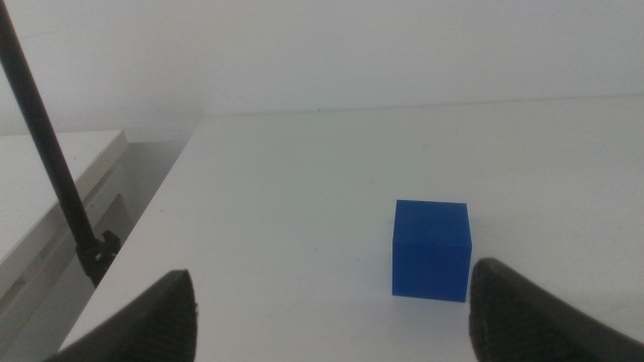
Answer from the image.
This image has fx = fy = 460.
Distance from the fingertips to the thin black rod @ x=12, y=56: 39.8 cm.
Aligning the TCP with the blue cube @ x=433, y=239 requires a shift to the right.
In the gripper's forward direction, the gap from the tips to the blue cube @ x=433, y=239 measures 16.8 cm.
